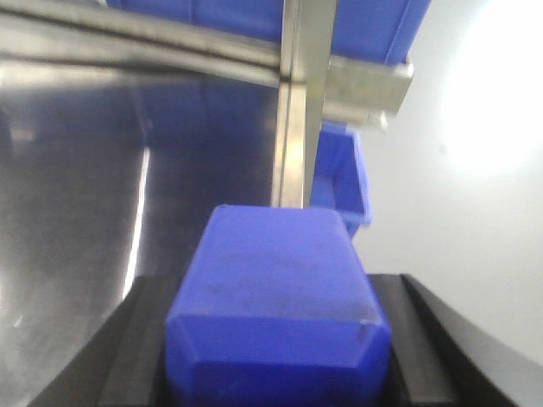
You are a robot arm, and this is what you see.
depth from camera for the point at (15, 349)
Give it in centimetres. 29.9 centimetres or so.
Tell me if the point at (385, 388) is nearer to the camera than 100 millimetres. yes
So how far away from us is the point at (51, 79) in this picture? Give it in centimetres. 56.7 centimetres.
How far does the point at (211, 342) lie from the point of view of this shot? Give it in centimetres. It's roughly 7.3 centimetres from the lens.
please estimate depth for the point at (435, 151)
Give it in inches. Estimated at 70.7 inches.
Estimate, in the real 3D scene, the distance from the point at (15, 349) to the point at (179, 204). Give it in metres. The distance is about 0.174 metres.
